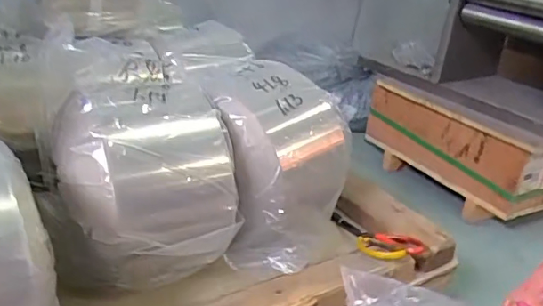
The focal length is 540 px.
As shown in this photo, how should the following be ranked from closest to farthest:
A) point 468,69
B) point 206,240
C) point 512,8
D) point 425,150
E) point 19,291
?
point 19,291, point 206,240, point 512,8, point 425,150, point 468,69

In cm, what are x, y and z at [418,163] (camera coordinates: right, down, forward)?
(37.3, 2.6, 135.8)

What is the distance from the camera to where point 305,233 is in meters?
0.744

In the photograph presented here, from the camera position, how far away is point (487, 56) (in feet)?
4.648

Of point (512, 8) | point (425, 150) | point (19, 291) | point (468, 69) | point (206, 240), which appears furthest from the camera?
point (468, 69)

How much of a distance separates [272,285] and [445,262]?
0.934 feet

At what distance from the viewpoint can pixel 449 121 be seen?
1240 mm

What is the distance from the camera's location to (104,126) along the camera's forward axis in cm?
59.9

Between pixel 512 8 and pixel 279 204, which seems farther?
pixel 512 8

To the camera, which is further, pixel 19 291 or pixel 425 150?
pixel 425 150

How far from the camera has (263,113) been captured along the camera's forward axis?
749mm

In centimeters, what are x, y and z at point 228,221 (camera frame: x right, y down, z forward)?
(-5.4, 8.7, 67.3)

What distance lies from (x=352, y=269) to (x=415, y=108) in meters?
0.709

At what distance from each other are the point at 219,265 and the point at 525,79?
1.095 metres

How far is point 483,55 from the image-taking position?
55.47 inches

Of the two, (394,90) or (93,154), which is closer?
(93,154)

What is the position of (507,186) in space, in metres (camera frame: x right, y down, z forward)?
(0.509, 0.072, 1.153)

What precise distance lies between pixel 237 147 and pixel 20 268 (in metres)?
0.296

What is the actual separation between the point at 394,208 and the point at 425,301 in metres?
0.271

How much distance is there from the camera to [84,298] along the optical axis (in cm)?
66.8

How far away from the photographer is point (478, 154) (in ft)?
3.830

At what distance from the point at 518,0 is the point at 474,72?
0.346 meters

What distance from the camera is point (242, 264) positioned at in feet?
2.342
